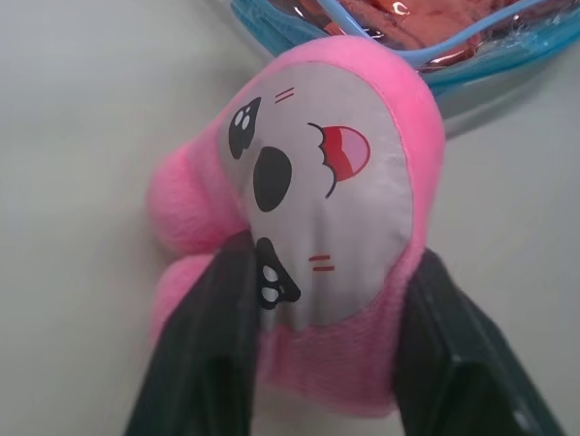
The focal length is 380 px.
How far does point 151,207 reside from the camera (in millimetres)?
128

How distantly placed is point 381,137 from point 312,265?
0.095ft

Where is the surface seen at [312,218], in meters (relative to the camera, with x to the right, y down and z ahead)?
(0.004, 0.000, 0.074)

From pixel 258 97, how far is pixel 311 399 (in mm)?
72

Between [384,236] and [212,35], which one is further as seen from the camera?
[212,35]

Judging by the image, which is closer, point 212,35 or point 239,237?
point 239,237

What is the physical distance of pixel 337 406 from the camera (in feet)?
0.27

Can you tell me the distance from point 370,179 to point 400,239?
1.3 centimetres

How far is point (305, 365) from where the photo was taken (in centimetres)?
7.8

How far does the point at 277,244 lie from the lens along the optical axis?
7.7 cm

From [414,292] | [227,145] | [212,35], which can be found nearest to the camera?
[414,292]

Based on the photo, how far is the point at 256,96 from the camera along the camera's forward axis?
96 mm

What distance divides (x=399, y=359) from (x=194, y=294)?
39 millimetres

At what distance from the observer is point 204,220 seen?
115 mm

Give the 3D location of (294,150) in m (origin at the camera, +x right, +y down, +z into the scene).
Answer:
(0.001, -0.014, 0.081)

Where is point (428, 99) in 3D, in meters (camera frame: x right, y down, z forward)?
(0.032, -0.028, 0.088)

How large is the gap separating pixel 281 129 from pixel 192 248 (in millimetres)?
52

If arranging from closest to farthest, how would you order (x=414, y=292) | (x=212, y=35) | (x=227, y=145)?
1. (x=414, y=292)
2. (x=227, y=145)
3. (x=212, y=35)

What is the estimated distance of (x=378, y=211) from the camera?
70mm

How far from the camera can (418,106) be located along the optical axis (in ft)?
0.28

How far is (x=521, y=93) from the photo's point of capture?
0.19m

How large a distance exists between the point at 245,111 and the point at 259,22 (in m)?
0.08
